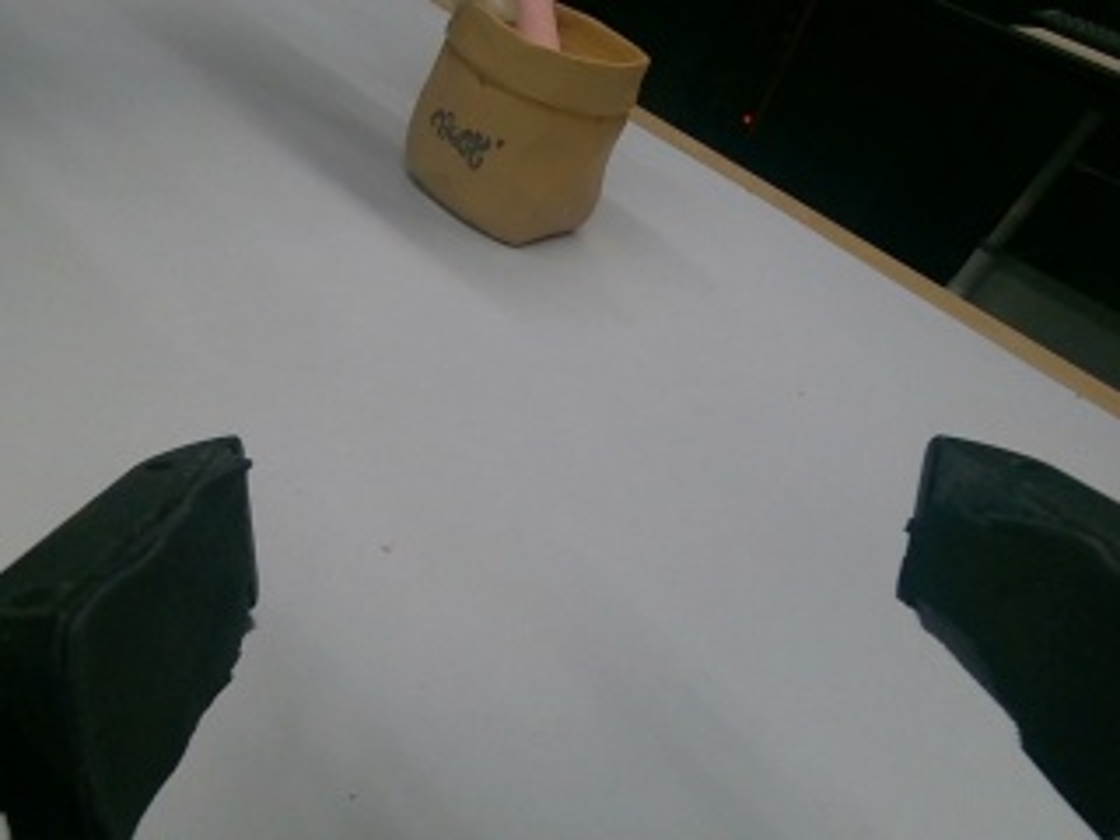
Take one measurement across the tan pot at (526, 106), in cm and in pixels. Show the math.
Real size: about 7.8 cm
Edges: (428, 84), (611, 153)
Size in the image = sqrt((611 - 428)^2 + (153 - 84)^2) = 196 px
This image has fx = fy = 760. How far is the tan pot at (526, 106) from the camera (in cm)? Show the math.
Distance = focal length * real size / size in the image = 760 * 7.8 / 196 = 30.2 cm
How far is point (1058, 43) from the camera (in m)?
1.061
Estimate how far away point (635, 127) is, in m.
0.481
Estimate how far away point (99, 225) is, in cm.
24.3
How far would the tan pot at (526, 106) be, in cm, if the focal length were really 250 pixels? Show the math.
Distance = focal length * real size / size in the image = 250 * 7.8 / 196 = 9.9 cm
